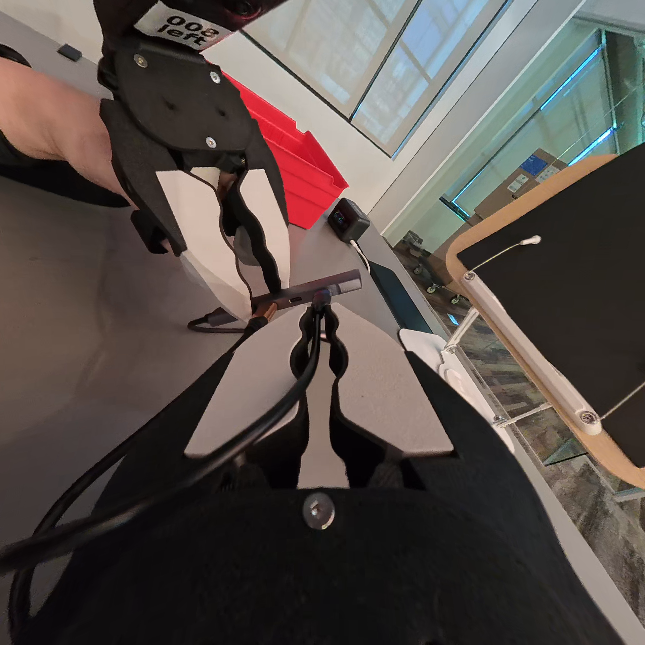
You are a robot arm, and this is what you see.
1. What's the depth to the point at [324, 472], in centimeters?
approximately 22.2 cm
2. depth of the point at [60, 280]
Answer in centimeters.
approximately 19.4 cm
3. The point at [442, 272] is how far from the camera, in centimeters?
approximately 319.2 cm
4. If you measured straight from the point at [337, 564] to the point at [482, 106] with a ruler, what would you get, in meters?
approximately 3.703 m
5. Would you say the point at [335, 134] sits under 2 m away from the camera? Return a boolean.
false
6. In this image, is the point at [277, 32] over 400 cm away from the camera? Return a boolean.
false
